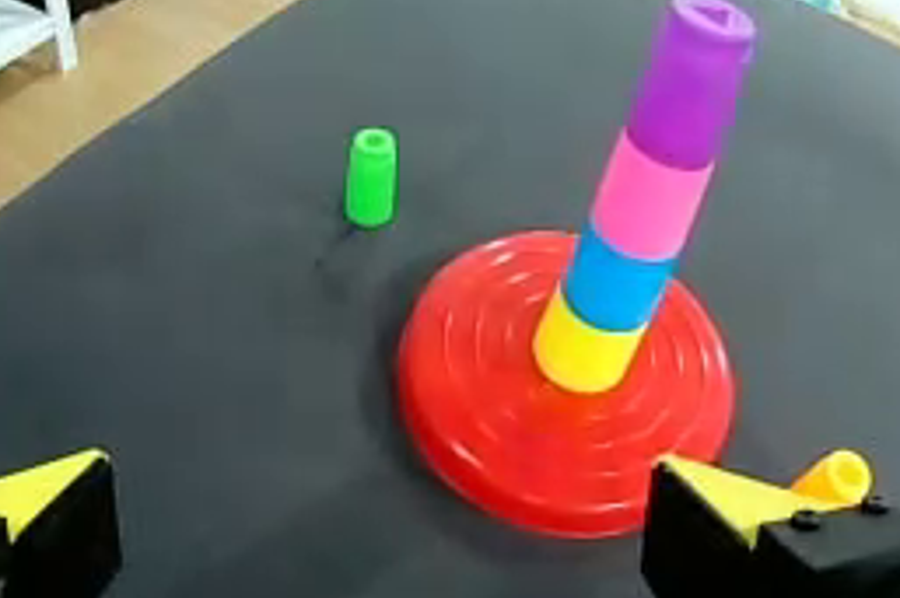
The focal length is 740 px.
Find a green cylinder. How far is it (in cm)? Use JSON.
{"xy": [369, 183], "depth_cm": 41.3}
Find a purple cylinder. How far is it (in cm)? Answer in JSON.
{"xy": [705, 40], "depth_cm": 21.6}
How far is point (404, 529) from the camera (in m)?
0.296
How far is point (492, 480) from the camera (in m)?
0.297
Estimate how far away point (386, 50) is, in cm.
57.3
